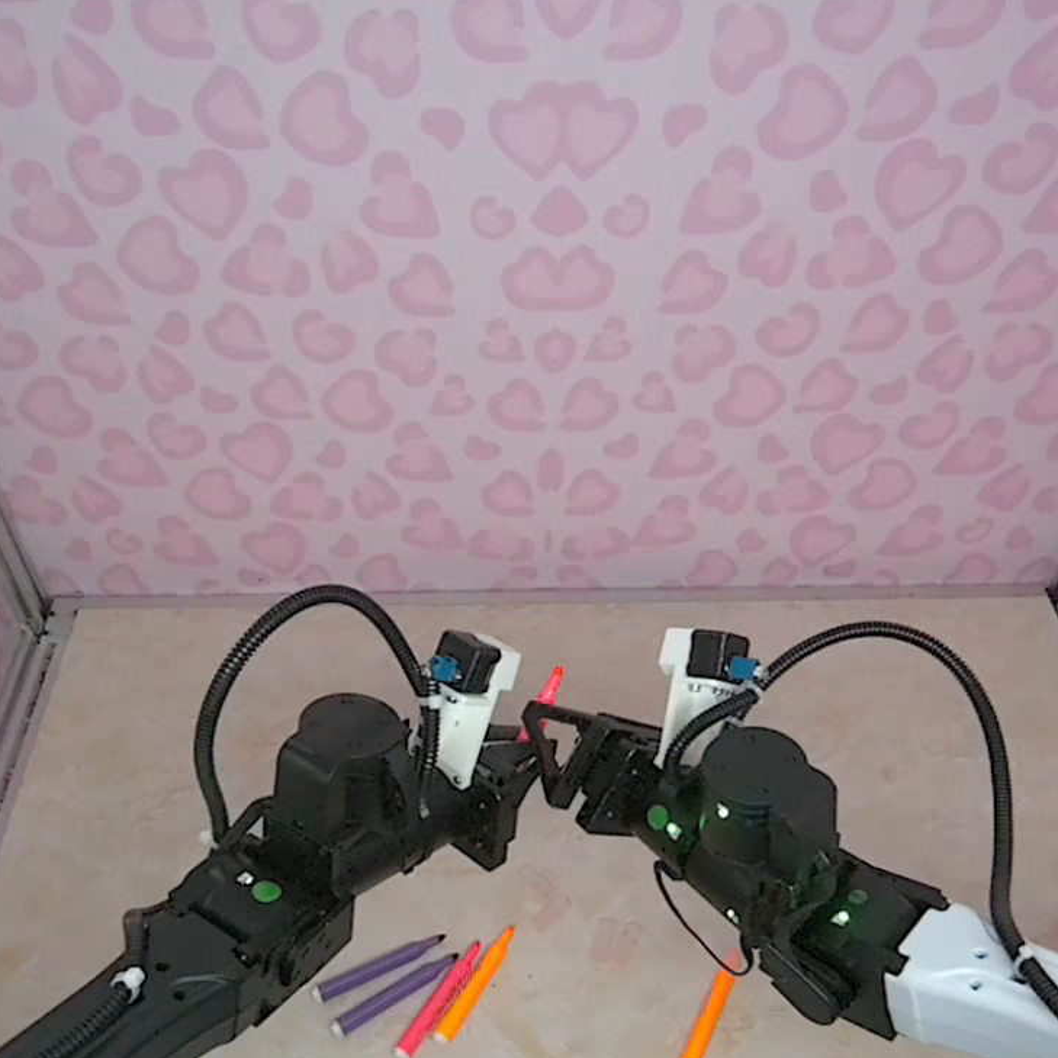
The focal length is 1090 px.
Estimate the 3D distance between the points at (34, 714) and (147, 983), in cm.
72.1
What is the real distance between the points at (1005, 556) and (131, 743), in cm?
98.6
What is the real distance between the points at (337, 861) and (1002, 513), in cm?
92.2
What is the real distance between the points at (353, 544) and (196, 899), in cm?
69.5
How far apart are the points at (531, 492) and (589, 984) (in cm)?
51.9
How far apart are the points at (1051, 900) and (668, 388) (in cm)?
60.2
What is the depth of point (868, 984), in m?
0.570
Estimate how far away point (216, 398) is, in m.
1.071
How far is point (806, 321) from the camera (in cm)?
101.9
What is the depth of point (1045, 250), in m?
0.962
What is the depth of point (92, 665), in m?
1.188
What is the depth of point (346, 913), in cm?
60.0
